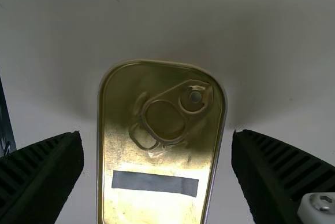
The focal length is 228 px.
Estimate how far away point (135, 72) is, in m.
0.098
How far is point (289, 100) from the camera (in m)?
0.143
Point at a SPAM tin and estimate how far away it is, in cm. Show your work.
Location: (156, 214)
Edges: (97, 149), (216, 165)
Apparent size = sqrt((216 - 97)^2 + (165 - 149)^2) = 120 px
Physical size: about 5.8 cm
Distance = focal length * physical size / apparent size = 228 * 5.8 / 120 = 11.0 cm
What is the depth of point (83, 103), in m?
0.152
